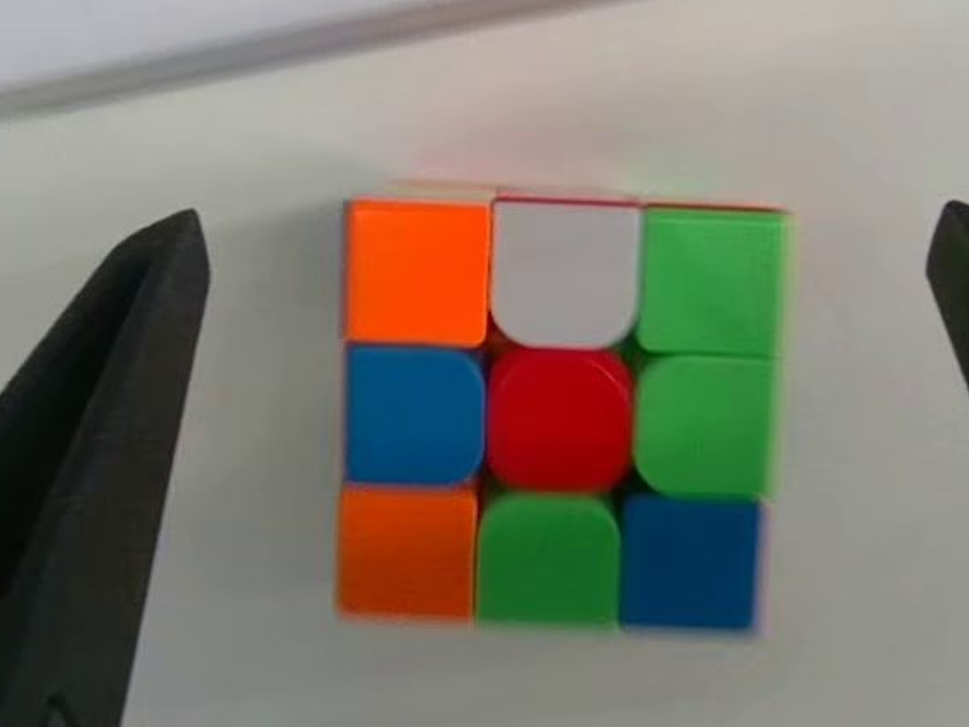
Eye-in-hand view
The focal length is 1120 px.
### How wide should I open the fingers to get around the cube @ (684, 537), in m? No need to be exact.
0.02 m

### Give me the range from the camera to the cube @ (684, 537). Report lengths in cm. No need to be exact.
15 cm

